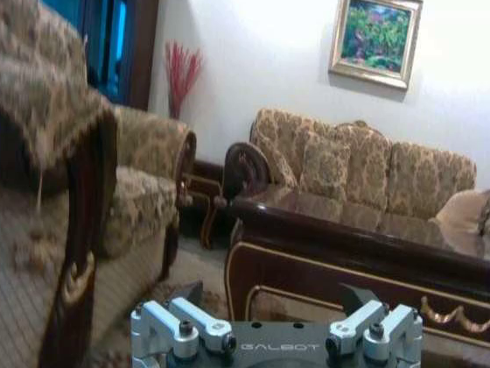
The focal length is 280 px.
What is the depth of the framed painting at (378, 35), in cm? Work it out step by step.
Physical size ≈ 78.5 cm
Opposite edges: (335, 27), (415, 43)
Size in pixels = √((415 − 335)² + (43 − 27)²) = 82 px
Depth = focal length × physical size ÷ size in pixels = 280 × 78.5 ÷ 82 = 268.0 cm
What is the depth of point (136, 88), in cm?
273.2
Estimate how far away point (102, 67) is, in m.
2.626
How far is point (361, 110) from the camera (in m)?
2.835
